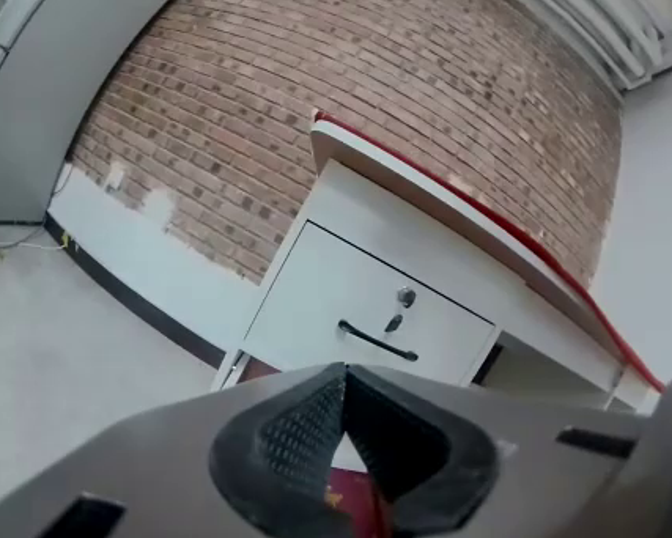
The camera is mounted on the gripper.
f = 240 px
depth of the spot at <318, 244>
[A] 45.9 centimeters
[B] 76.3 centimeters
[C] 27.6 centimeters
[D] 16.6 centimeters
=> [C] 27.6 centimeters
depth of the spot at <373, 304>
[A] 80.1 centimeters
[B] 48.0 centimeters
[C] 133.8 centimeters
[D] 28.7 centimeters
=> [D] 28.7 centimeters
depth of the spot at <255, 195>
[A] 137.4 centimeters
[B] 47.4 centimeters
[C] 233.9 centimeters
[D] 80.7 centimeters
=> [D] 80.7 centimeters
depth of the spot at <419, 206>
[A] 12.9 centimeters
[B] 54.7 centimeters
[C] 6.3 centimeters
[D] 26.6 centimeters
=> [D] 26.6 centimeters
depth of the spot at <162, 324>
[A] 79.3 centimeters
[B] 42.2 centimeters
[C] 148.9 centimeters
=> [A] 79.3 centimeters
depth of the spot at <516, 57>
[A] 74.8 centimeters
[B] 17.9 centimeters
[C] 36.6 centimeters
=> [A] 74.8 centimeters
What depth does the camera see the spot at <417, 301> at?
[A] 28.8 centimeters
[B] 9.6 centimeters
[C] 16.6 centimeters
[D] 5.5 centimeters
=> [A] 28.8 centimeters
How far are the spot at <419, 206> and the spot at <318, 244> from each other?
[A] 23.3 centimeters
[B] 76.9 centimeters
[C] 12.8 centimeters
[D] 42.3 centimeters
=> [C] 12.8 centimeters
